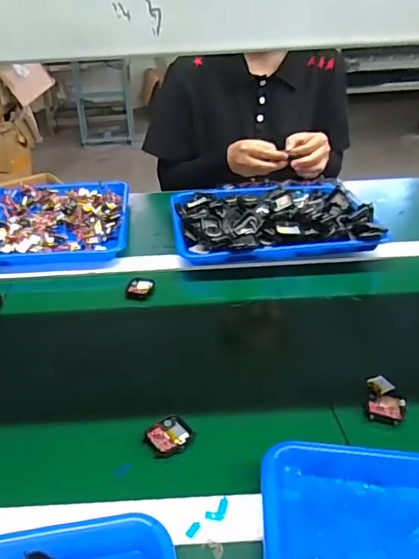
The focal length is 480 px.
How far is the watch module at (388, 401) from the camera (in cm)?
52.0
